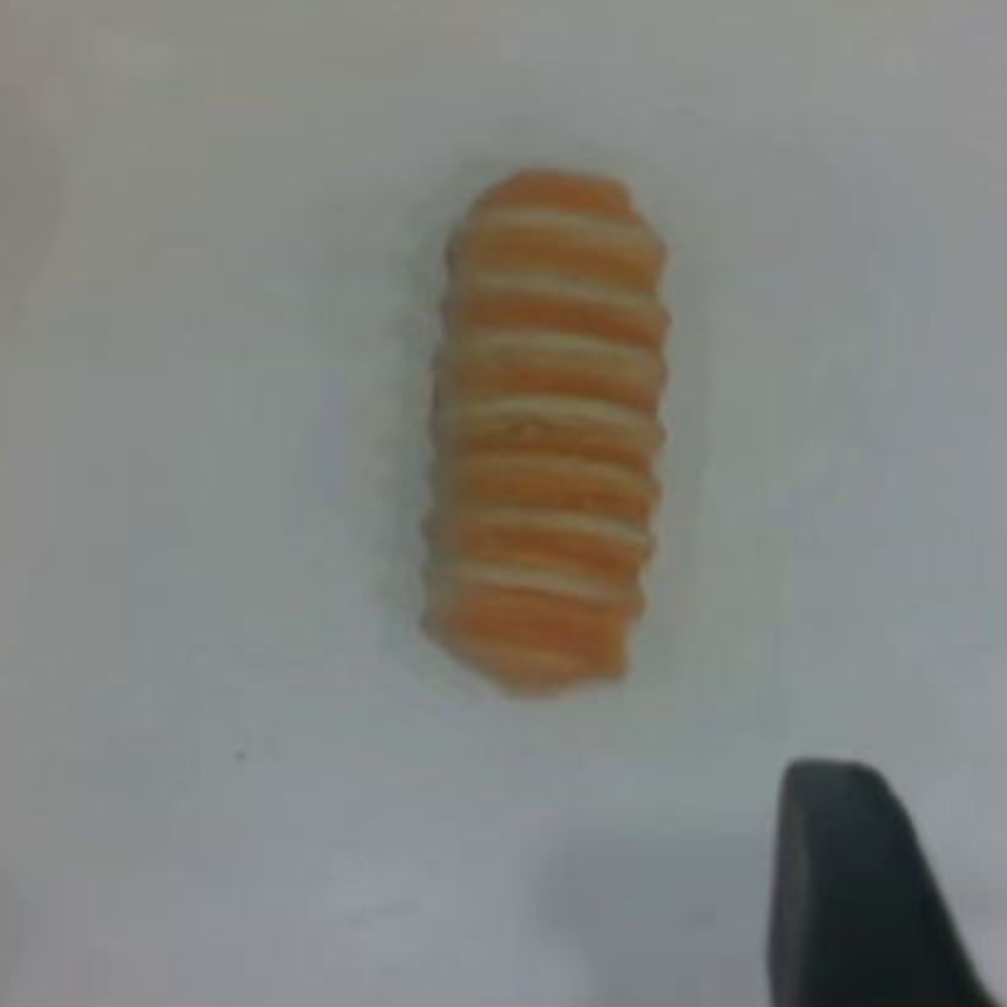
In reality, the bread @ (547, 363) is 6.2 cm wide.
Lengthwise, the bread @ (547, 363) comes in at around 14.6 cm.
